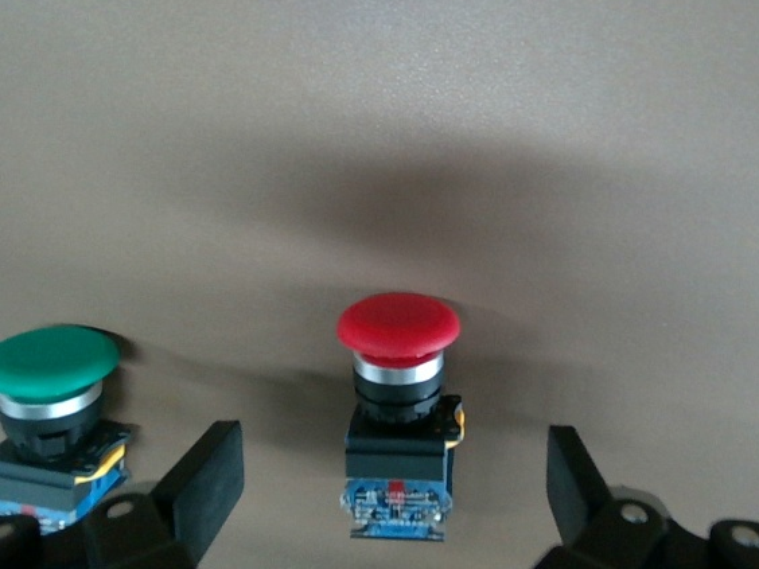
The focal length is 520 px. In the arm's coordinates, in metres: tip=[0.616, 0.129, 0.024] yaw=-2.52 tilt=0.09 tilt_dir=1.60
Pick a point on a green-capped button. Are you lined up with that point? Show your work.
Green-capped button: pixel (49, 363)
Where the gripper would land: (399, 436)
Offset right in the picture ≈ -0.116 m
Offset up in the picture ≈ 0.022 m
Picture right, in the arm's axes = (cos(yaw), sin(yaw)) = (cos(-2.52), sin(-2.52)) = (-0.813, -0.582)
Picture up, in the arm's axes = (-sin(yaw), cos(yaw)) = (0.582, -0.813)
Move = offset right × picture right + offset up × picture up = -0.116 × (-0.813, -0.582) + 0.022 × (0.582, -0.813) = (0.107, 0.050) m
Goal = tip + move = (0.616, 0.129) + (0.107, 0.050) = (0.723, 0.179) m
Distance to move = √(0.107² + 0.050²) = 0.118 m
Lined up (within 0.02 m)? 0.118 ≥ 0.02, so no
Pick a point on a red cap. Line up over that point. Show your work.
Red cap: pixel (399, 330)
Where the gripper would land: (399, 436)
Offset right in the picture ≈ 0.001 m
Offset up in the picture ≈ 0.035 m
Picture right, in the arm's axes = (cos(yaw), sin(yaw)) = (cos(-2.52), sin(-2.52)) = (-0.813, -0.582)
Picture up, in the arm's axes = (-sin(yaw), cos(yaw)) = (0.582, -0.813)
Move = offset right × picture right + offset up × picture up = 0.001 × (-0.813, -0.582) + 0.035 × (0.582, -0.813) = (0.020, -0.029) m
Goal = tip + move = (0.616, 0.129) + (0.020, -0.029) = (0.636, 0.100) m
Distance to move = √(0.020² + (-0.029)²) = 0.035 m
Lined up to begin with (within 0.02 m)? 0.035 ≥ 0.02, so no
